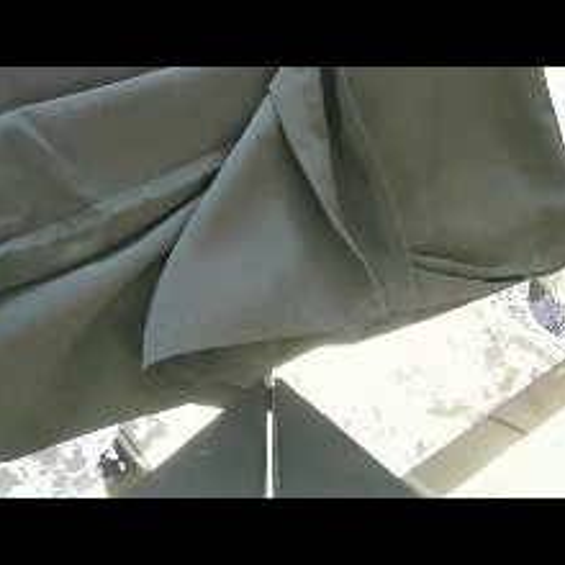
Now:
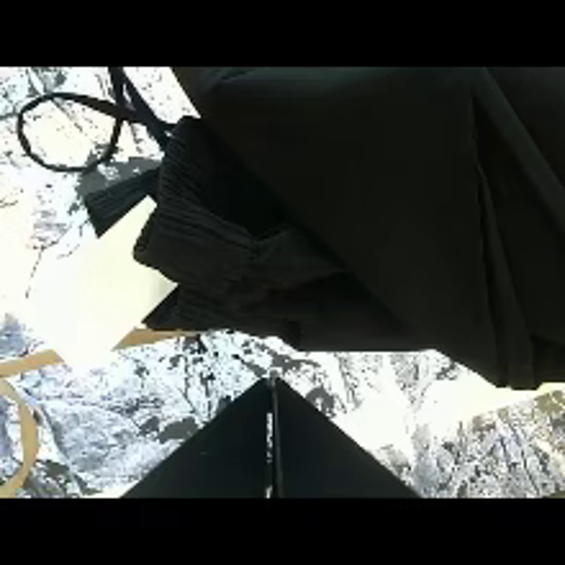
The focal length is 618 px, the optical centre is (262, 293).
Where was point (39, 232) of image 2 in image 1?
out of view
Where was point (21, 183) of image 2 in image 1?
out of view
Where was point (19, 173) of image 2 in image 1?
out of view
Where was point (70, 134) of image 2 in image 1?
out of view
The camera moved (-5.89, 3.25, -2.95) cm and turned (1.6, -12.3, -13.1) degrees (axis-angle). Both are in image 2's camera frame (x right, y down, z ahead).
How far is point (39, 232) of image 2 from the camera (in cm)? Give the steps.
Match in image 1: out of view, so can't triangulate
Depth by eye ≈ 40.0 cm
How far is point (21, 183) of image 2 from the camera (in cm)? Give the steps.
Match in image 1: out of view, so can't triangulate
Depth by eye ≈ 39.8 cm
